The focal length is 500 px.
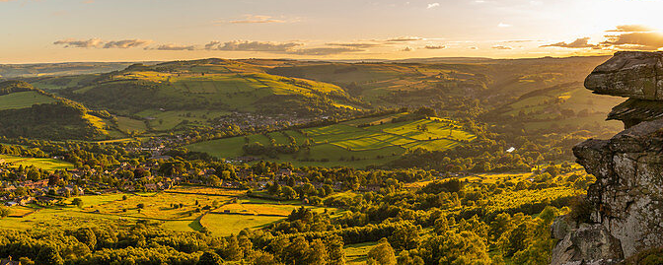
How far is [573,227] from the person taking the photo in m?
34.3

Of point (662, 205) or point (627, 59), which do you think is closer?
point (662, 205)

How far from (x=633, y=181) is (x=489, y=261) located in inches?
1564

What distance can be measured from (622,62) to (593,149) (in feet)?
28.7

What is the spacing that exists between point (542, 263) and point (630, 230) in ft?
80.2

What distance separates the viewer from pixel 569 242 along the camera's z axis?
3315cm

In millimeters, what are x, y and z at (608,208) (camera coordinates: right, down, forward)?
(17636, 4835, 30631)

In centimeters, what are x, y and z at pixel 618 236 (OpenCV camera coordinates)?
(1781, 649, 2977)

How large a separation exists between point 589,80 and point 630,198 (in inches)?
448

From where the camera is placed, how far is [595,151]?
31167 millimetres

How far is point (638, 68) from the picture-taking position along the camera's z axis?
34.0m

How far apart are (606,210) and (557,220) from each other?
666cm

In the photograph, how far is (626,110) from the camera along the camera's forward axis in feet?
114

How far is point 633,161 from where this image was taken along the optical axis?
28733mm

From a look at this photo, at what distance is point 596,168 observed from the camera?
31.3 meters

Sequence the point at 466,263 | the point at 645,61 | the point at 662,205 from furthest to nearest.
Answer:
the point at 466,263
the point at 645,61
the point at 662,205

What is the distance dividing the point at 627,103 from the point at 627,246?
1198cm

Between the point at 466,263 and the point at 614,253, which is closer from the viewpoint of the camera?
the point at 614,253

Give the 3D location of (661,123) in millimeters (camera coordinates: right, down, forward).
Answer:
(20530, -552, 29823)

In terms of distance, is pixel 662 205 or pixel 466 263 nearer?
pixel 662 205

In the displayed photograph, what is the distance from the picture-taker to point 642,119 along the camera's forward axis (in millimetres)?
33178

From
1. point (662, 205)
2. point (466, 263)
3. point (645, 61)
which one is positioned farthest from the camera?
point (466, 263)

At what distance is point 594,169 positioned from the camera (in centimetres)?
3165
